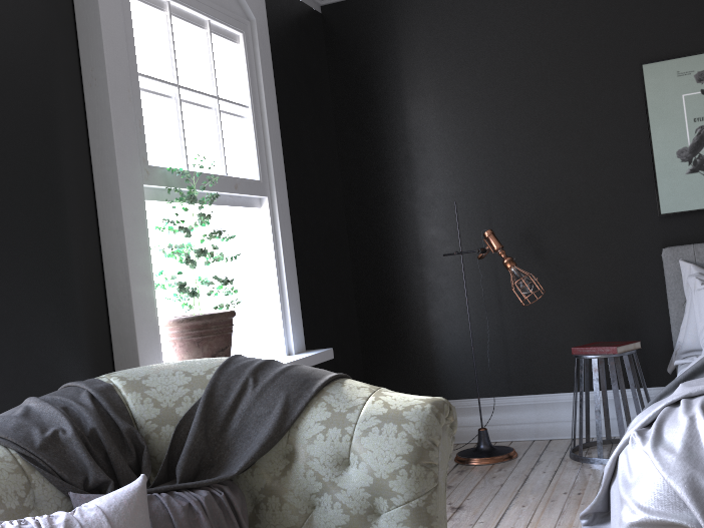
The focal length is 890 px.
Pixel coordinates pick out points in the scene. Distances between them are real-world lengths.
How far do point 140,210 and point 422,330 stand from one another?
3.23m

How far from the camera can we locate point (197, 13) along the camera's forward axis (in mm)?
4915

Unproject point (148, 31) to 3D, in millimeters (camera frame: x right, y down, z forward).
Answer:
(-1020, -1168, 4449)

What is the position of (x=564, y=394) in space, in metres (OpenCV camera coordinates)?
(1.54, 0.95, 6.50)

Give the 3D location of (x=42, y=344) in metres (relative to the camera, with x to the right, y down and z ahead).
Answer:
(-1.25, 0.32, 3.58)

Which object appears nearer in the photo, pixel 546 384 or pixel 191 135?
pixel 191 135

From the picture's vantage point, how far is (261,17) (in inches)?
221

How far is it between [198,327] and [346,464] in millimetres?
1719

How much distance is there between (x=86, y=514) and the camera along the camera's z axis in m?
2.24

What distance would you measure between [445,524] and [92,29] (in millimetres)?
2682

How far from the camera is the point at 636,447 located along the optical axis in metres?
3.92

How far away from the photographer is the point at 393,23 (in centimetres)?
687

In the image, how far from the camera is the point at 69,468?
2536 millimetres

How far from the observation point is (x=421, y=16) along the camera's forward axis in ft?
22.3

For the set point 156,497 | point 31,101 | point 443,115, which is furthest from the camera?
point 443,115

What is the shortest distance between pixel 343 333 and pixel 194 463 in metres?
4.03

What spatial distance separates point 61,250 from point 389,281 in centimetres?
353

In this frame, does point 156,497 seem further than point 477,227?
No

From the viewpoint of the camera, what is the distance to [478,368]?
671 cm

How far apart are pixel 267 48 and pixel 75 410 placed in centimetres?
350

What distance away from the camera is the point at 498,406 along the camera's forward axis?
262 inches

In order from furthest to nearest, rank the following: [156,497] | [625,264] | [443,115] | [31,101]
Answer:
[443,115] > [625,264] > [31,101] > [156,497]
